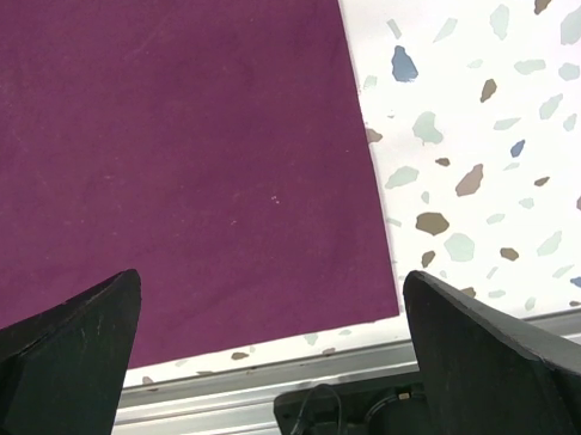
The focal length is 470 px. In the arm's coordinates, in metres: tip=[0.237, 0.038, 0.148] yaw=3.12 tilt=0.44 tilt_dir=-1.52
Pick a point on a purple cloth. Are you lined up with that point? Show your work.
Purple cloth: at (111, 102)
Where the gripper would land: (282, 155)
Error right in the picture ≈ -0.097 m
Error up in the picture ≈ 0.031 m
Picture right, in the arm's axes = (cos(yaw), sin(yaw)) = (cos(3.12), sin(3.12)) = (-1.000, 0.022)
Picture up, in the arm's axes = (-sin(yaw), cos(yaw)) = (-0.022, -1.000)
Move = error right × picture right + error up × picture up = -0.097 × (-1.000, 0.022) + 0.031 × (-0.022, -1.000) = (0.096, -0.033) m
Goal = tip + move = (0.237, 0.038) + (0.096, -0.033) = (0.333, 0.005) m
Distance to move = √(0.096² + (-0.033)²) = 0.102 m
Lined up (within 0.02 m)? 0.102 ≥ 0.02, so no
